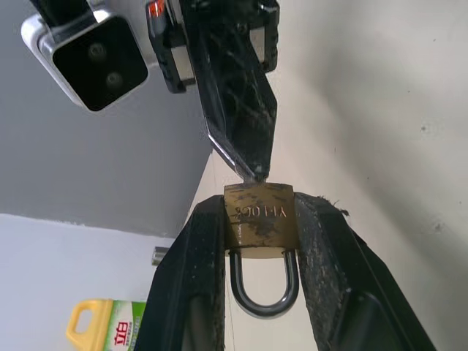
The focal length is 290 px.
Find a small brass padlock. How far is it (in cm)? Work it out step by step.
Position in the image: (262, 226)
Edge pixels: (261, 182), (263, 316)
Apparent size = √((263 − 261)² + (316 − 182)²) = 134 px
Real size ≈ 4.1 cm
Distance from the camera = focal length × real size ÷ apparent size = 290 × 4.1 ÷ 134 = 8.9 cm
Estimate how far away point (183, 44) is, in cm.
14.3
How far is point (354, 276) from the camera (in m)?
0.061
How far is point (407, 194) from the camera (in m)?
0.151
